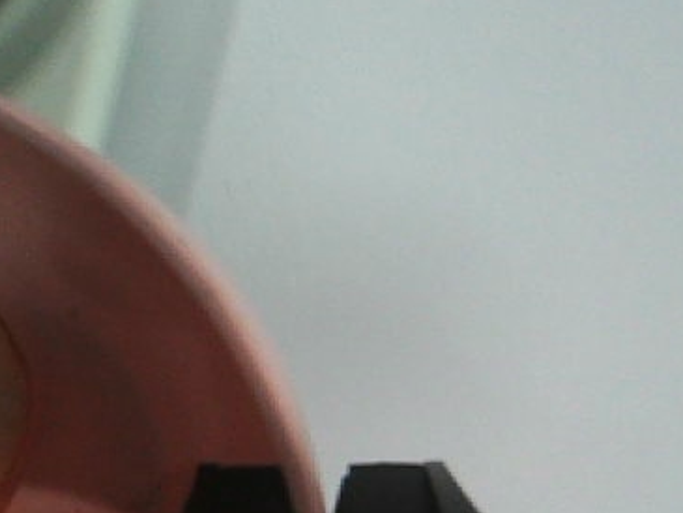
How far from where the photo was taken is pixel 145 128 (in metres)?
0.279

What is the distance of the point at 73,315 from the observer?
15.1cm

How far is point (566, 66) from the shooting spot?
29.7cm

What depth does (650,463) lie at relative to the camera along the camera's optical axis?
271 millimetres

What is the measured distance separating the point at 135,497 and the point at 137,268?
0.137 ft

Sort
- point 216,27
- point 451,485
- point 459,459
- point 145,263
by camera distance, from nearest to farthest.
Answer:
point 451,485
point 145,263
point 459,459
point 216,27

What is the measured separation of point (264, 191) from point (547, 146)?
0.291 ft

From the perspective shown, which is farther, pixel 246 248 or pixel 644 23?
pixel 644 23

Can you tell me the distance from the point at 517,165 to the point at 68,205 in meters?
0.178

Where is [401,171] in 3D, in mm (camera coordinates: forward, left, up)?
(284, -18, 26)

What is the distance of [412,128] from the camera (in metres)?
0.287

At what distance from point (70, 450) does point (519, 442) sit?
0.489ft

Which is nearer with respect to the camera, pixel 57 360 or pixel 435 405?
pixel 57 360

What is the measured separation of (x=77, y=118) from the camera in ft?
0.714

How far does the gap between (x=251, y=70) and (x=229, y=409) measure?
166 millimetres

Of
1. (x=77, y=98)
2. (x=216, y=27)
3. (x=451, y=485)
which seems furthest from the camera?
(x=216, y=27)

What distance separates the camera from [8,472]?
0.529 feet

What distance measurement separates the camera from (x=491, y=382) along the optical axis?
0.891 ft

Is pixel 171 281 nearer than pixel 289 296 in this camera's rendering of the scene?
Yes

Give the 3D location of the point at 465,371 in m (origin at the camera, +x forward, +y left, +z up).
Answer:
(0.272, -0.036, -0.034)

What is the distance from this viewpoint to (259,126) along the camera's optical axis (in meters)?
0.283

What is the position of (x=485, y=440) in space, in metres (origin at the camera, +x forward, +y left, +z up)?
(0.268, -0.042, -0.053)

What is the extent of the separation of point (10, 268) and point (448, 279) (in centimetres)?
15.4
